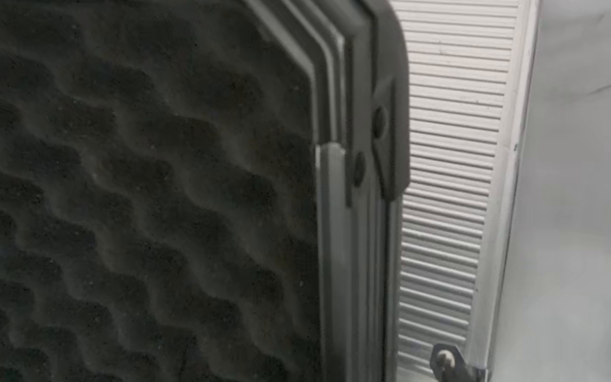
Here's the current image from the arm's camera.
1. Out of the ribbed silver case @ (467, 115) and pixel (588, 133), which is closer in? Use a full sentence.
Looking at the ribbed silver case @ (467, 115) and pixel (588, 133), the camera sits closer to the ribbed silver case @ (467, 115).
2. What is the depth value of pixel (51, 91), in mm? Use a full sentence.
From the viewpoint of this photo, pixel (51, 91) is 106 mm away.
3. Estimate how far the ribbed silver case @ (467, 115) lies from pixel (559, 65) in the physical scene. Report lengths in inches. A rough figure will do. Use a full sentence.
The vector from pixel (559, 65) to the ribbed silver case @ (467, 115) has a length of 4 in.
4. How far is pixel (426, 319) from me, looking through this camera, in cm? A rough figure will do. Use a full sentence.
The distance between the lens and pixel (426, 319) is 16 cm.
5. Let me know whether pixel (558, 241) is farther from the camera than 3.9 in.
Yes.
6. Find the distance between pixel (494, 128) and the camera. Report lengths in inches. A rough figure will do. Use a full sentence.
Along the camera's viewing axis, pixel (494, 128) is 7 in out.
